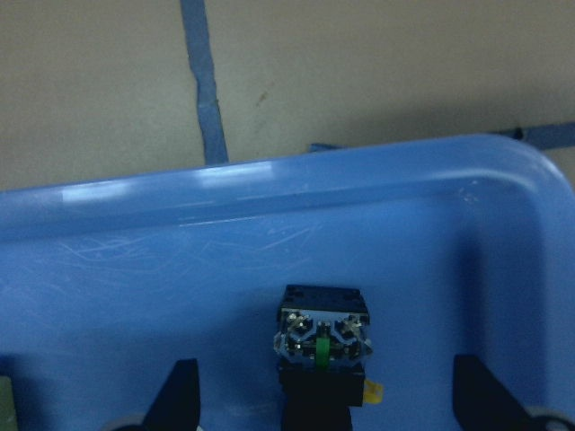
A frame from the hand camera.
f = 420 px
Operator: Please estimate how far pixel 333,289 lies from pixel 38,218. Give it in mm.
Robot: 117
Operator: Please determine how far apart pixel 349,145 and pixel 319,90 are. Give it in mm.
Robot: 25
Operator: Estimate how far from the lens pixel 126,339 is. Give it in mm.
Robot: 184
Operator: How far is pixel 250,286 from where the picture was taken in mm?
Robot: 177
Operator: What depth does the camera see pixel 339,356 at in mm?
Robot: 152
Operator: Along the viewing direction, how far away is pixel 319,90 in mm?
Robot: 165
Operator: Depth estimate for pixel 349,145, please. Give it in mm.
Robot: 167
